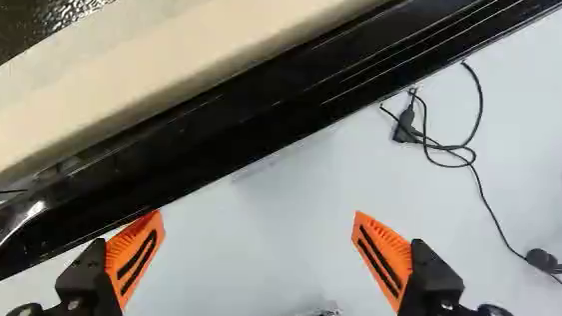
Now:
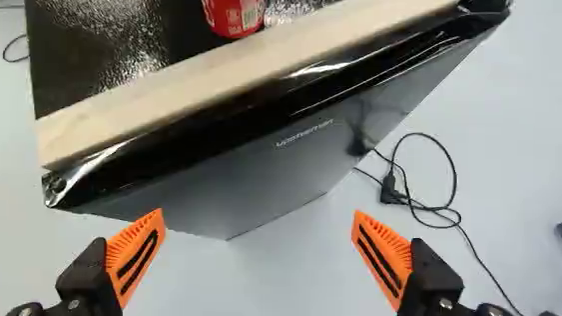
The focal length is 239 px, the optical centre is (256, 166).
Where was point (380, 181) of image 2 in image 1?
[397, 116]
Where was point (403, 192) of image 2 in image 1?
[420, 129]
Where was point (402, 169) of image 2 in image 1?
[424, 103]
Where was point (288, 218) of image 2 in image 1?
[293, 158]
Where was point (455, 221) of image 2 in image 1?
[469, 160]
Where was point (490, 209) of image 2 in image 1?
[510, 149]
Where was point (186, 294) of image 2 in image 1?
[191, 231]
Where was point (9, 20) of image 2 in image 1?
out of view
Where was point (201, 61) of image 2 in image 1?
[151, 3]
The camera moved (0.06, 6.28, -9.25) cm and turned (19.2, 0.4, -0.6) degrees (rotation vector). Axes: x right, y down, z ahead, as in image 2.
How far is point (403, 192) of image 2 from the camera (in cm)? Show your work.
Same point in image 1: (420, 129)
Lens distortion: small
Without the rotation = (420, 129) rotated by (-19.2, -0.4, 0.6) degrees = (418, 212)
Disparity in y = 212 - 192 = 20 px
Pixels from centre = 212 - 166 = 46 px
Depth = (focal length * move down - pixels from centre * move ahead) / disparity = (239 * 6.28 - 46 * (-9.25)) / 20 = (1500.92 - (-425.5)) / 20 = 1926.42 / 20 = 96.3 cm
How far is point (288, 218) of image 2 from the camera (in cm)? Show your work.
Same point in image 1: (293, 158)
Lens distortion: small
Without the rotation = (293, 158) rotated by (-19.2, -0.4, 0.6) degrees = (293, 241)
Disparity in y = 241 - 218 = 23 px
Pixels from centre = 241 - 166 = 75 px
Depth = (focal length * move down - pixels from centre * move ahead) / disparity = (239 * 6.28 - 75 * (-9.25)) / 23 = (1500.92 - (-693.75)) / 23 = 2194.67 / 23 = 95.4 cm
